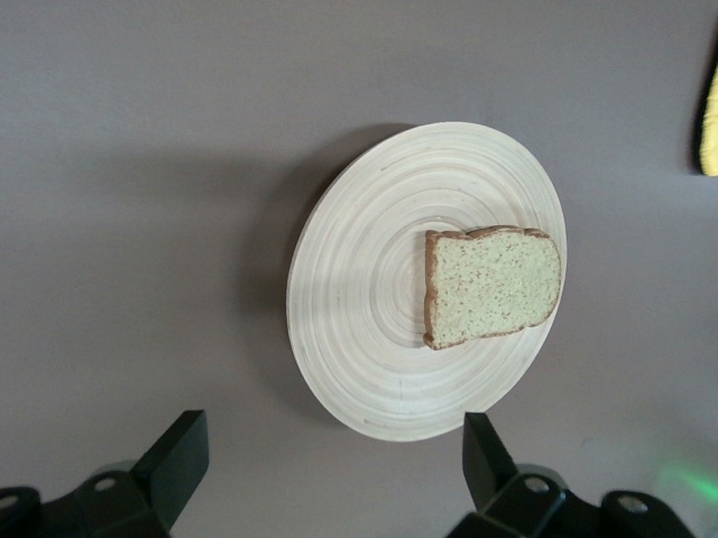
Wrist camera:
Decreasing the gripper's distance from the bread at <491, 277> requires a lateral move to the right.
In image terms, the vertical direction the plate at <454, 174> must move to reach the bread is down.
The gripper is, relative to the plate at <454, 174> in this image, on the left.
